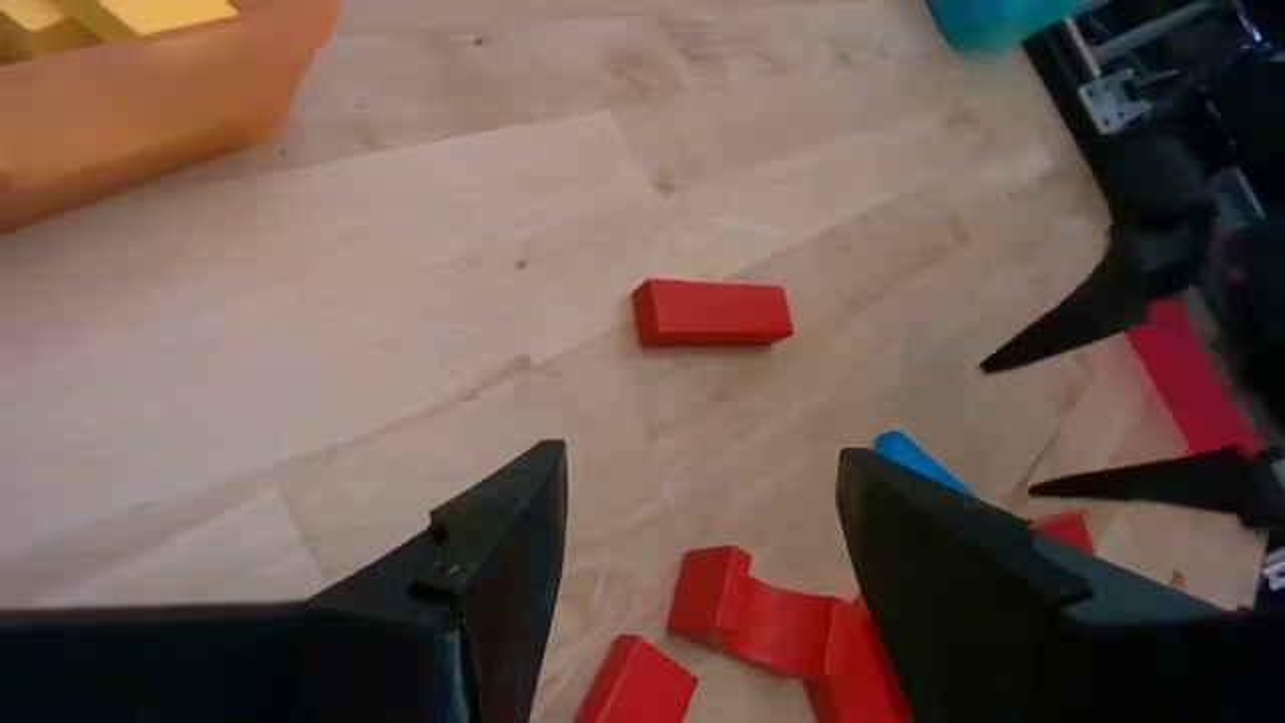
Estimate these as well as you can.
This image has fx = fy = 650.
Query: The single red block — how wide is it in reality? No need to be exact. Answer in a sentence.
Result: To grasp the single red block, the gripper must open about 3 cm.
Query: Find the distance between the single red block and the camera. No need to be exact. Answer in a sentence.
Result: Measured from the camera, the single red block is 28 cm away.
